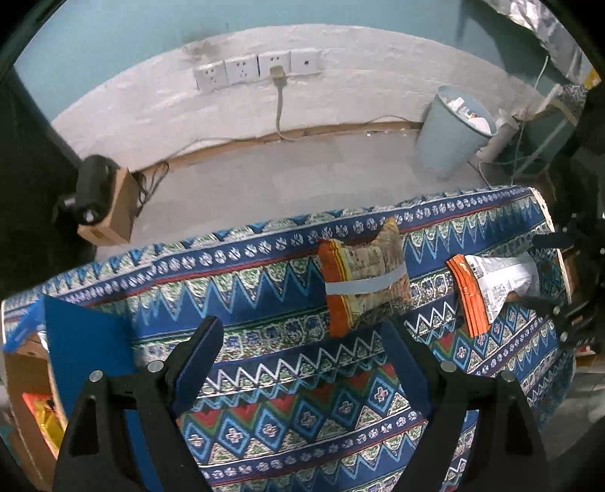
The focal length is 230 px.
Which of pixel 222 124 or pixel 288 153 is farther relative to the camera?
pixel 288 153

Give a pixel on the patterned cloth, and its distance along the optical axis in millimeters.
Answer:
[265, 273], 205 millimeters

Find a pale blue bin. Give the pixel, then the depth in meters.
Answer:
[455, 132], 0.527 meters

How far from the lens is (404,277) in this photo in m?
0.176

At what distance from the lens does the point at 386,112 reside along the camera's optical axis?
0.719 metres

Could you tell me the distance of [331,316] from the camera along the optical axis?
7.00 inches

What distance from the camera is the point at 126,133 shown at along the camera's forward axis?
510 mm

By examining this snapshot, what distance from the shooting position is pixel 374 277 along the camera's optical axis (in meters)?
0.158

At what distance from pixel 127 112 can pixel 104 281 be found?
572mm

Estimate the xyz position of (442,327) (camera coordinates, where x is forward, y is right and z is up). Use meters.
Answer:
(0.209, 0.151, -0.086)

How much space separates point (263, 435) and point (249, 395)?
43 mm

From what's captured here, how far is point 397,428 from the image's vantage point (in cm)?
16.9

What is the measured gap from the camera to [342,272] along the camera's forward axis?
0.166 m

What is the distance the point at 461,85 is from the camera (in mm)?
568

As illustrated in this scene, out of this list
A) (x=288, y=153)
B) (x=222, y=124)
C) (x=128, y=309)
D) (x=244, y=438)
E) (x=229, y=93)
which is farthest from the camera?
(x=288, y=153)

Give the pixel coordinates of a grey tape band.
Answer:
(364, 285)

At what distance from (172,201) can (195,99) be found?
335 millimetres

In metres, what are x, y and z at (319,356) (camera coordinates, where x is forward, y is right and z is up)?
(0.191, 0.015, -0.098)

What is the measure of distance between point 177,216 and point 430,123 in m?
0.867

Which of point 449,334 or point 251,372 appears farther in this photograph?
point 449,334
